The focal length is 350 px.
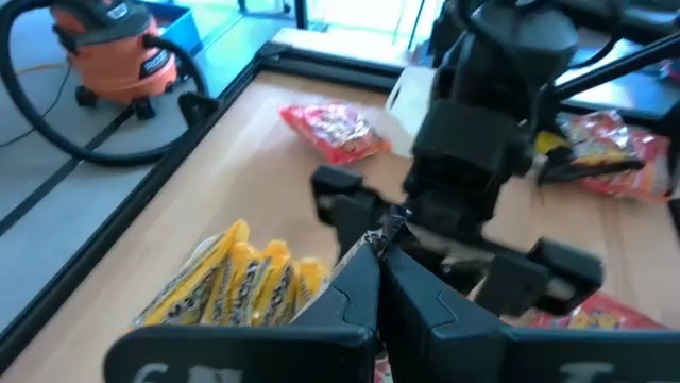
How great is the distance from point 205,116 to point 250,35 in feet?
6.870

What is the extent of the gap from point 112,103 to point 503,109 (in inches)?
87.70

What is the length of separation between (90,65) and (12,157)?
0.598 m

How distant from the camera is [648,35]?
69.5 centimetres

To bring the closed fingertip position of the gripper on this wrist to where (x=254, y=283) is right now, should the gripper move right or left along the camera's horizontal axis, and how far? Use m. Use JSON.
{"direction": "left", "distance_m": 0.088}

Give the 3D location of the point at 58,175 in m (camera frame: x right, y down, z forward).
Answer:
(-1.342, -0.095, 1.605)

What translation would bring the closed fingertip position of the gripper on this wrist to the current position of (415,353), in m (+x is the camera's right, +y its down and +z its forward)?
(0.004, 0.011, -0.044)

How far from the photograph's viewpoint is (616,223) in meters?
0.471

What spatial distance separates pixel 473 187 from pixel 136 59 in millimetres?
1947

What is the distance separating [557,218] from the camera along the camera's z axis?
0.475m

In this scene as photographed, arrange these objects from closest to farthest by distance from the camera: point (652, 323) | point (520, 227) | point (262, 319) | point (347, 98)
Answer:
point (262, 319)
point (652, 323)
point (520, 227)
point (347, 98)

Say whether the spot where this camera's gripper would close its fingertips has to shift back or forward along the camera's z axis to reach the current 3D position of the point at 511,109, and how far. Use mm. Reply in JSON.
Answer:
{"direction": "forward", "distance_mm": 113}

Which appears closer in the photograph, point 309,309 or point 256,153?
point 309,309

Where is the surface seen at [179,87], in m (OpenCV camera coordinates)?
(-0.934, -0.610, 1.945)

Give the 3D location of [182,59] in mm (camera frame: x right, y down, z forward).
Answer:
(-796, -672, 1688)

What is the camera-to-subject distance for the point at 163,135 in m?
1.744

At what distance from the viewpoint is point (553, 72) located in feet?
0.675

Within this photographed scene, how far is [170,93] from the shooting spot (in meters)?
1.958

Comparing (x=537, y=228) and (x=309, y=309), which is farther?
(x=537, y=228)

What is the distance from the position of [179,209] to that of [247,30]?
2.334 m

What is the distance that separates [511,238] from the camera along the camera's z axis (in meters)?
0.455

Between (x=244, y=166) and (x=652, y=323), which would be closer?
(x=652, y=323)

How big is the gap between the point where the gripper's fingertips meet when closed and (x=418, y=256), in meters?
0.127

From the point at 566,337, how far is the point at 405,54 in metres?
0.740

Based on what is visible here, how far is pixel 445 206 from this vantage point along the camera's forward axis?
220mm

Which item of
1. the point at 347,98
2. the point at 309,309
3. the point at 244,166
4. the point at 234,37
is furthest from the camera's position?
the point at 234,37

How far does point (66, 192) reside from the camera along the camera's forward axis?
1.535 metres
